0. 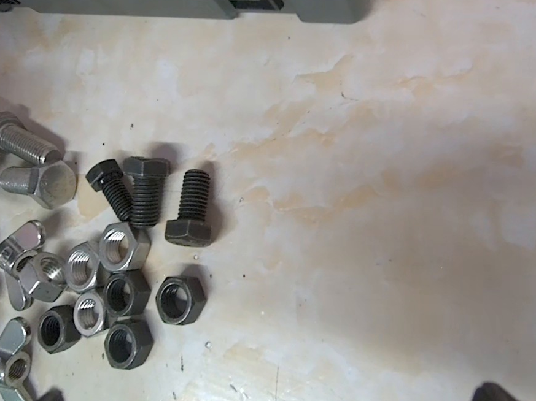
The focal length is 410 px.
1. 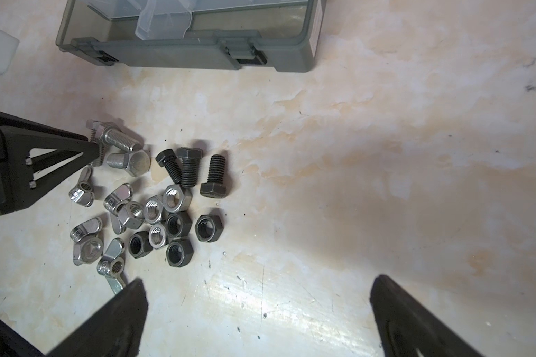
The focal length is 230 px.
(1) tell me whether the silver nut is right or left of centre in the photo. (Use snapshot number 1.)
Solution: Left
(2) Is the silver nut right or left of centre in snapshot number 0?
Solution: Left
